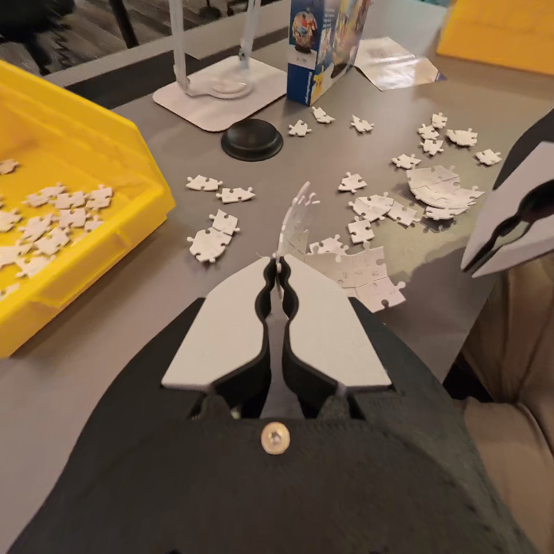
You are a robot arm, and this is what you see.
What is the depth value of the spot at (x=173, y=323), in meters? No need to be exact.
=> approx. 0.08 m
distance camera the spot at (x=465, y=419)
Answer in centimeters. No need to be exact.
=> approx. 24 cm
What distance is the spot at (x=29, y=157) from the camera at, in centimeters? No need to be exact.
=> approx. 31 cm
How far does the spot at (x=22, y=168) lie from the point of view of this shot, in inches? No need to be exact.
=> approx. 12 in
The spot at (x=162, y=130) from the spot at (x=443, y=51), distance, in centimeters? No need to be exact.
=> approx. 60 cm
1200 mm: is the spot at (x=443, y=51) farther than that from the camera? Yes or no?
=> no
